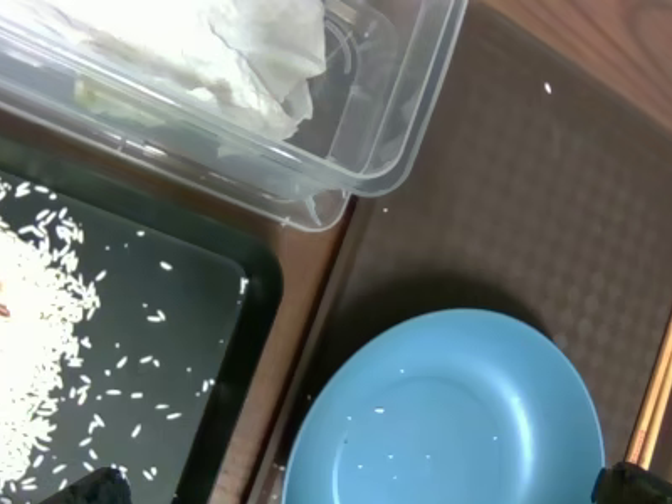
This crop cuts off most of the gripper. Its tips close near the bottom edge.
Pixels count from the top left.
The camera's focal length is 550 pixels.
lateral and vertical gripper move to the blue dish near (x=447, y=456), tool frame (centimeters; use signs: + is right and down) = [5, 16]
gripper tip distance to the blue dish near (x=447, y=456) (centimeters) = 26
